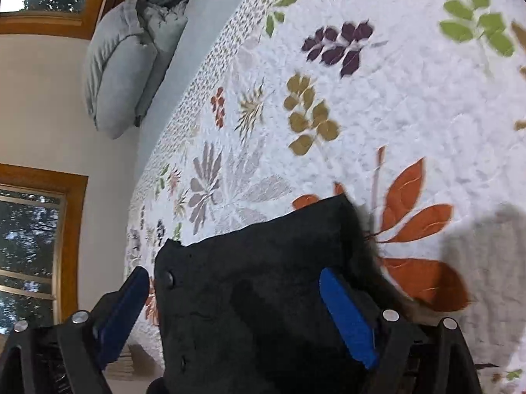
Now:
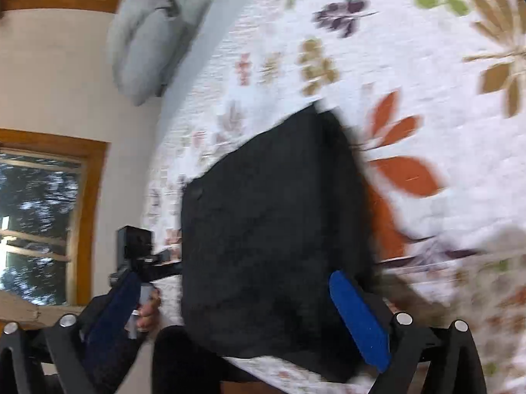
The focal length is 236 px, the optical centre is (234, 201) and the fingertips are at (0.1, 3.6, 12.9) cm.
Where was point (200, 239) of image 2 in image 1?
[179, 321]
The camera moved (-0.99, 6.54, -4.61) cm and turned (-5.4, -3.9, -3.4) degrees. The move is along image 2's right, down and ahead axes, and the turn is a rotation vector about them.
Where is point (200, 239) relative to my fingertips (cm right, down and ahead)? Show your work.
Same point in image 1: (179, 321)
Lens distortion: too large to triangulate
Estimated depth ~ 26.2 cm
Right of the camera = (x - centre x) * depth / focal length = (200 - 234) * 26.2 / 236 = -3.8 cm
Down from the camera = (y - centre y) * depth / focal length = (239 - 201) * 26.2 / 236 = 4.2 cm
From the fingertips = (right, down, depth) - fingertips = (-3.8, 4.2, 26.2) - (0.1, 3.6, 12.9) = (-3.9, 0.6, 13.3) cm
Would the fingertips close on that exact spot? no
